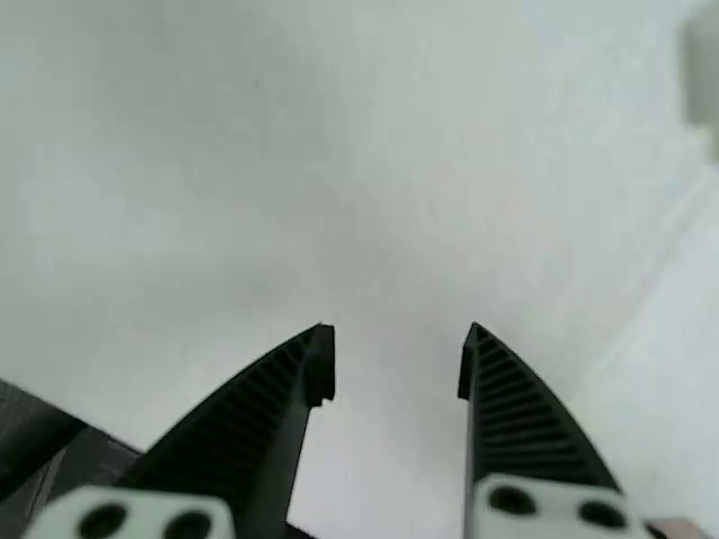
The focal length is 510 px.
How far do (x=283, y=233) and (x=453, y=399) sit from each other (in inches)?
3.84

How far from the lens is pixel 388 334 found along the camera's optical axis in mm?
206

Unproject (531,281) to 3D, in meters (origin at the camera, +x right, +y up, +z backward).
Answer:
(0.066, -0.005, -0.193)

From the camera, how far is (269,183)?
19.5 centimetres

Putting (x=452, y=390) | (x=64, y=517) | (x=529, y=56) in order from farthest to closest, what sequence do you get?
(x=452, y=390) → (x=529, y=56) → (x=64, y=517)

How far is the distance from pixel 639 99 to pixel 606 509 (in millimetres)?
146

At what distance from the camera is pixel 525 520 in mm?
72

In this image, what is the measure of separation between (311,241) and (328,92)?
0.06 metres

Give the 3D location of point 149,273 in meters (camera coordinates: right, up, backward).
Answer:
(-0.086, -0.002, -0.211)

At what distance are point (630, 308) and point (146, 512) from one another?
0.18m

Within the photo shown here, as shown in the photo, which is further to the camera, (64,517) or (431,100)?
(431,100)

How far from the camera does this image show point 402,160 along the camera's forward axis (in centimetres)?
18.6

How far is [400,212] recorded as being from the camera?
0.19m

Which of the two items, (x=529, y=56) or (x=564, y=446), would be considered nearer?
(x=564, y=446)

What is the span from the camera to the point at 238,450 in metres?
0.09

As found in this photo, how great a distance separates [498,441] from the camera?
89mm

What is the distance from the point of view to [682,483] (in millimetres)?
209

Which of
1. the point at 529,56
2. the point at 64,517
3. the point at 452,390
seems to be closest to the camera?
the point at 64,517

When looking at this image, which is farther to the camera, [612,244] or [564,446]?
[612,244]

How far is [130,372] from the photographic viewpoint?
0.738 ft

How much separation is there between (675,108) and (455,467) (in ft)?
0.53

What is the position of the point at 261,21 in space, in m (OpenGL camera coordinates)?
(-0.034, 0.087, -0.179)

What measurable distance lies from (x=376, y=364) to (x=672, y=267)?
0.12 metres
